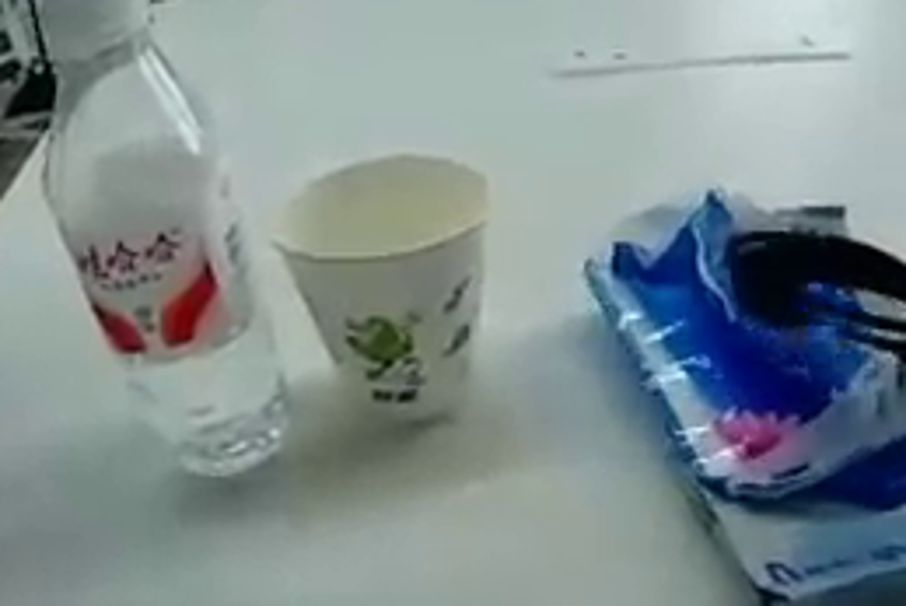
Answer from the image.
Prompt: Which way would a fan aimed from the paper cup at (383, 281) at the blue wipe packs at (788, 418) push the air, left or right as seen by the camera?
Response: Right.

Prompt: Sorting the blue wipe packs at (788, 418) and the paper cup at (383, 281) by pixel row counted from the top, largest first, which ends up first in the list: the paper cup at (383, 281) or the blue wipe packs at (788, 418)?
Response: The blue wipe packs.

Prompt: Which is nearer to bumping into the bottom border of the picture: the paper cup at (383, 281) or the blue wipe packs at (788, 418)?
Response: The blue wipe packs.

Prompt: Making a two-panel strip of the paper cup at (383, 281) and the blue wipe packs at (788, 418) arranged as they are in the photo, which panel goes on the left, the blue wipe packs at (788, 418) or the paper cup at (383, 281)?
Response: The paper cup.

